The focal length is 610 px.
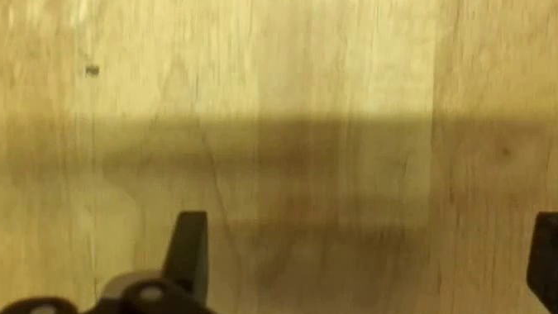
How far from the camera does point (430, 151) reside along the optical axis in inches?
10.61

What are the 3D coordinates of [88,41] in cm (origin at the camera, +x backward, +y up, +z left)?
(-26.5, 5.1, 8.4)

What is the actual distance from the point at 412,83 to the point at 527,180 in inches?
2.61

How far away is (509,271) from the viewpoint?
0.277 metres

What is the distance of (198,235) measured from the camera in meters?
0.141

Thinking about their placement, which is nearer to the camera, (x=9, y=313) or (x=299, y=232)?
(x=9, y=313)

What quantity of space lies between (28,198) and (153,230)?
59mm

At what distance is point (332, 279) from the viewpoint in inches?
10.93

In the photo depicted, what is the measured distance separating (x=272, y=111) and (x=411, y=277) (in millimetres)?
98

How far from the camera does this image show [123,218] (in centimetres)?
27.5

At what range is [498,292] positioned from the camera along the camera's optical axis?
0.278 m

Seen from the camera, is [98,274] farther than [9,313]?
Yes

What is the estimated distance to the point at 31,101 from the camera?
10.58 inches

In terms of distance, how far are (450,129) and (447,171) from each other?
1.9cm

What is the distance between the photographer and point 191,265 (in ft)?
0.415

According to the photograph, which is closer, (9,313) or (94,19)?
(9,313)

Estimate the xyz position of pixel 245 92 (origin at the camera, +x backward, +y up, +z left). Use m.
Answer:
(-0.267, 0.029, 0.015)

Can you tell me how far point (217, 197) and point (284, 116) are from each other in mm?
47

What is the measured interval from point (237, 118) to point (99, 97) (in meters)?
0.063

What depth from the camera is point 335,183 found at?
0.272m

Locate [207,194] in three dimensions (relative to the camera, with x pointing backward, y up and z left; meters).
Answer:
(-0.273, -0.017, 0.032)
